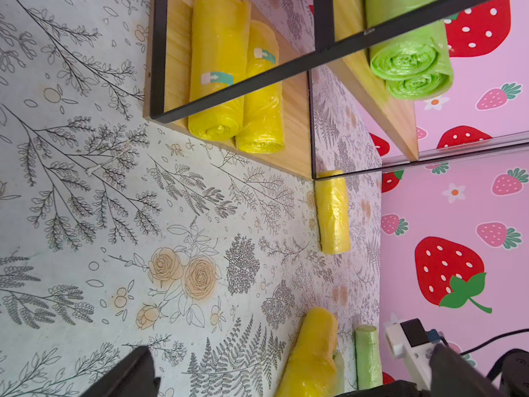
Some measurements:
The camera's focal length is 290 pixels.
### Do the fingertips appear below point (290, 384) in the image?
No.

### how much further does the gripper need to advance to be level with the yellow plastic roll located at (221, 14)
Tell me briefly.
24.3 centimeters or so.

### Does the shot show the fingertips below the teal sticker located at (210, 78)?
Yes.

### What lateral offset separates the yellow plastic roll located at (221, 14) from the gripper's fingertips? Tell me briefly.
Looks like 7.1 centimeters to the left.

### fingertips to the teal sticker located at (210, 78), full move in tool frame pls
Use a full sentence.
I'd say 7.6 centimeters to the left, 5.9 centimeters up and 20.2 centimeters forward.

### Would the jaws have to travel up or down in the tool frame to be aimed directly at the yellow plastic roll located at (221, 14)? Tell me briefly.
You'd move up.

